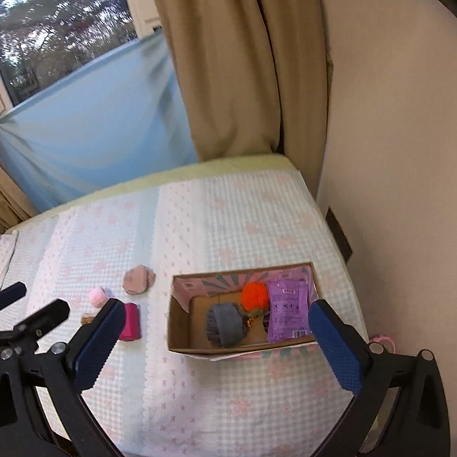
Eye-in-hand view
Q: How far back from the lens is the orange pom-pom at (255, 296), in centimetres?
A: Roughly 43.7 cm from the viewpoint.
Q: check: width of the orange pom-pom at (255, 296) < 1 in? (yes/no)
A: no
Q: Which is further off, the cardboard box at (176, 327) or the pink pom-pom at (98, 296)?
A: The pink pom-pom is deeper.
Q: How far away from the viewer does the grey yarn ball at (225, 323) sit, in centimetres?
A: Depth: 40.8 cm.
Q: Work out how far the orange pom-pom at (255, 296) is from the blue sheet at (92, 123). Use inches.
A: My estimate is 41.3 in.
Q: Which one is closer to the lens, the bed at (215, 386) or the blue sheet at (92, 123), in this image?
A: The bed, by the look of it.
